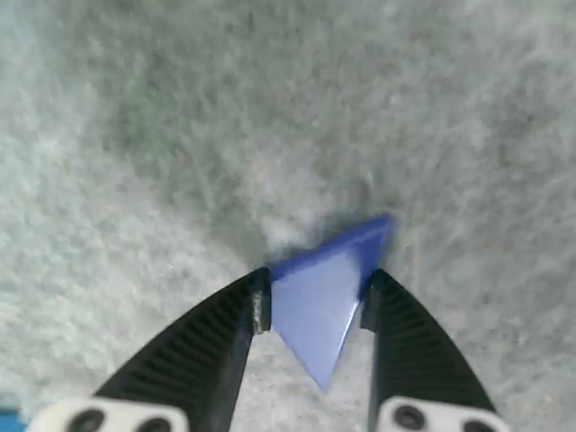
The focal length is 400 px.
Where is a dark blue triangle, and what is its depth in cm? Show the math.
Position in the image: (338, 261)
Opposite edges: (271, 266), (359, 303)
Size in the image = √((359 - 271)² + (303 - 266)²) = 95 px
Real size ≈ 2.9 cm
Distance from the camera = focal length · real size / size in the image = 400 · 2.9 / 95 = 12.2 cm
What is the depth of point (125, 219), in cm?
11.8
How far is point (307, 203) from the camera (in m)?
0.115
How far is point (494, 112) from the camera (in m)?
0.103
